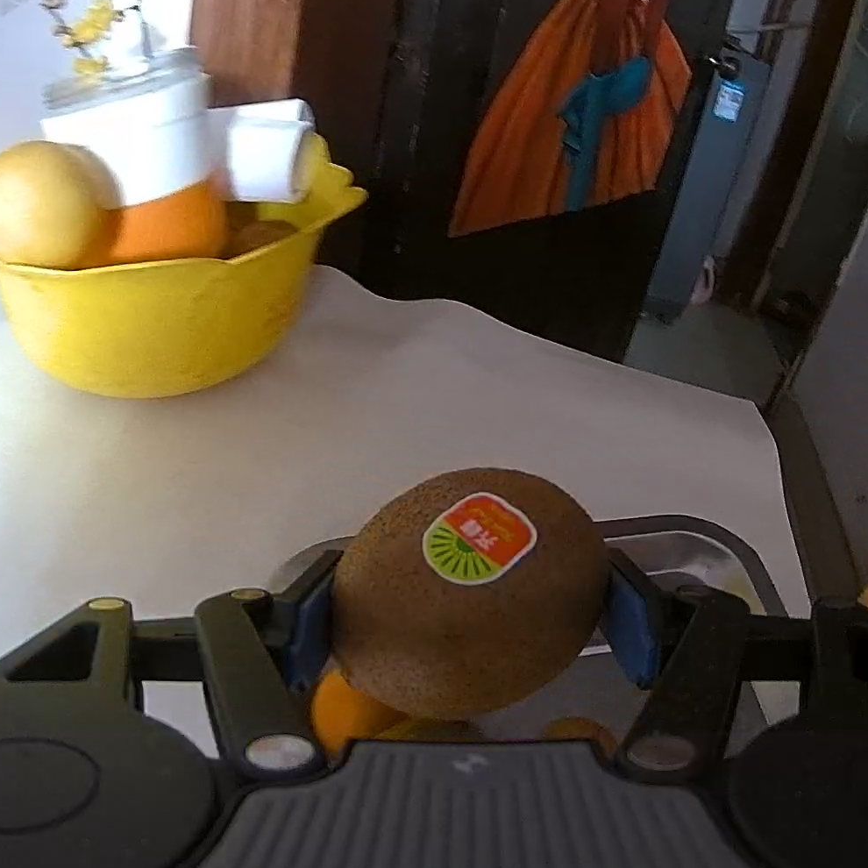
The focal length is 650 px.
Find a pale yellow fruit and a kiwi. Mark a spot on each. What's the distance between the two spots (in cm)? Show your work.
Pale yellow fruit: pixel (33, 211), depth ≈ 19.7 cm
Kiwi: pixel (437, 631), depth ≈ 11.1 cm
Offset across the image ≈ 19.5 cm
Depth offset = 19.7 − 11.1 = 8.6 cm
Straight-line distance = √(offset across the image² + depth offset²) = √(19.5² + 8.6²) = 21.3 cm
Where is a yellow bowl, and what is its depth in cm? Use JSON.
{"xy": [145, 330], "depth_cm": 24.9}
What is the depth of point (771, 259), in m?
2.098
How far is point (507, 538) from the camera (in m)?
0.119
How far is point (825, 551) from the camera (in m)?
1.166
